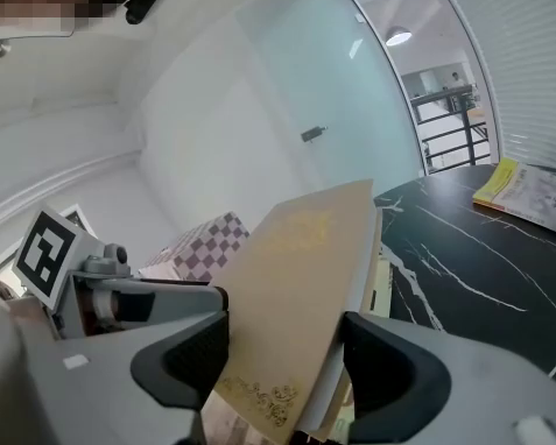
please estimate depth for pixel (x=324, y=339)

0.068 meters

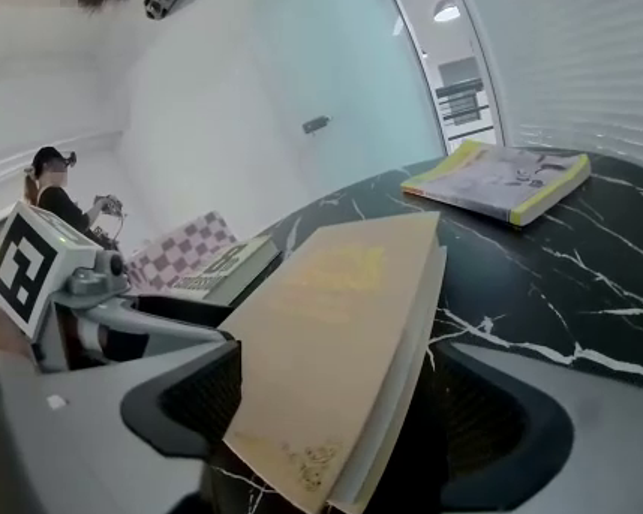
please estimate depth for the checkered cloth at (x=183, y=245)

1.192 meters

